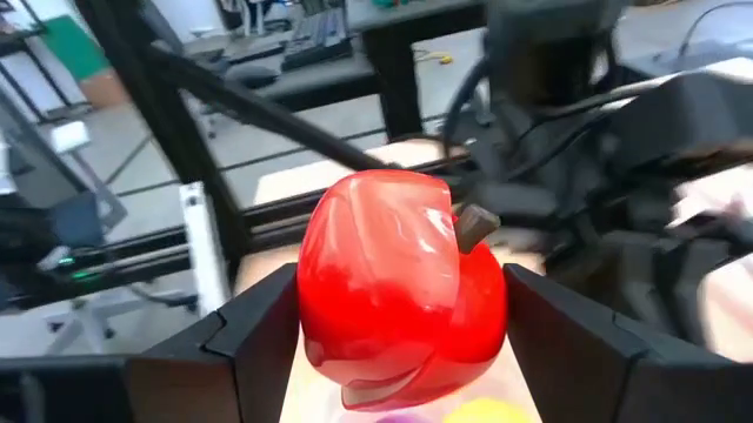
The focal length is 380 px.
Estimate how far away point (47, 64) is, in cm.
354.6
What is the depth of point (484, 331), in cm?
8.9
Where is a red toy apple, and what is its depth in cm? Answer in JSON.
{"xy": [404, 299], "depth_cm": 8.4}
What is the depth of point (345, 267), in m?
0.088
